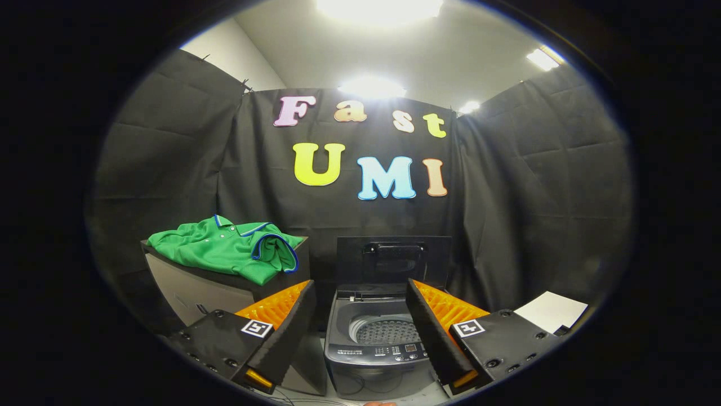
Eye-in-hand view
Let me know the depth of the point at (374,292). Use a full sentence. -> The distance from the camera to the point at (374,292) is 532 mm.
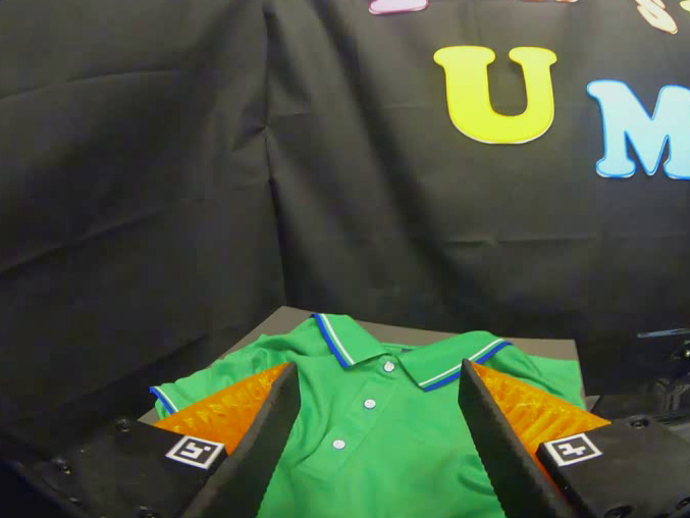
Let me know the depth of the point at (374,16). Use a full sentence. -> The distance from the camera to the point at (374,16) is 679 mm.
